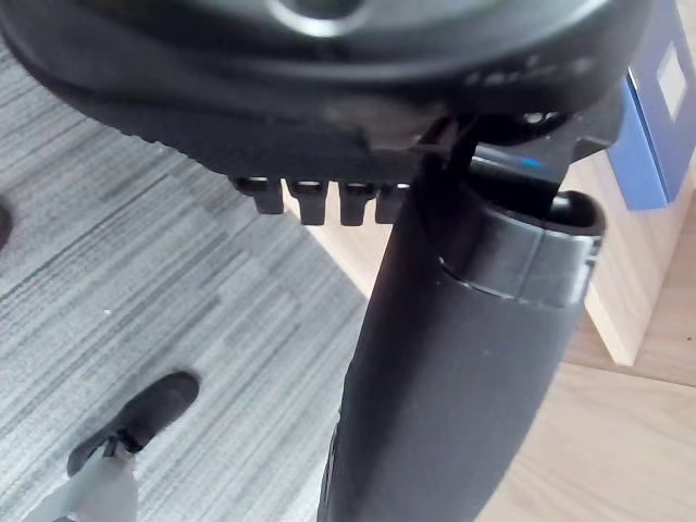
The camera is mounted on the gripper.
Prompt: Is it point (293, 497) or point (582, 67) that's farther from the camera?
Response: point (293, 497)

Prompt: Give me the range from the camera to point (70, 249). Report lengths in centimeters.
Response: 47 centimetres

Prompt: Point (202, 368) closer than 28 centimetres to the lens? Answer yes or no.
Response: no

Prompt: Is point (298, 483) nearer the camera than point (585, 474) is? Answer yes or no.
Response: no

